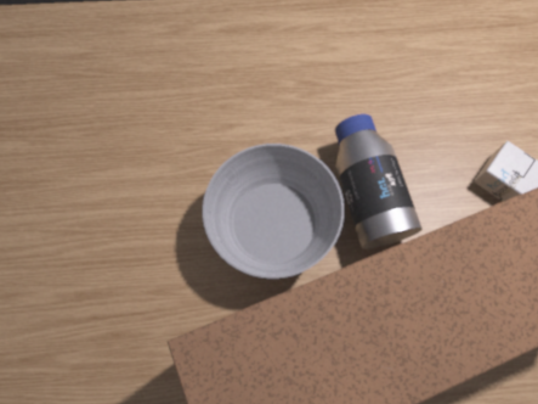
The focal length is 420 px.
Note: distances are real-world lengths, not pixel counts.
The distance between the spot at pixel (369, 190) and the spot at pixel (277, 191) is 7 cm.
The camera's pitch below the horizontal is 71°.
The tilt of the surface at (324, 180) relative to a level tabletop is 70°.
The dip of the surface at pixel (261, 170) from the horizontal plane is 62°.
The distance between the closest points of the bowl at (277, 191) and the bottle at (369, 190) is 1 cm.
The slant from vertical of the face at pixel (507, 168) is 90°.
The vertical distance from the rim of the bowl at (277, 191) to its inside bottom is 3 cm.
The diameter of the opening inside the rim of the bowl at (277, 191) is 9 cm.
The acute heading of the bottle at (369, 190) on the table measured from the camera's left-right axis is 76°.
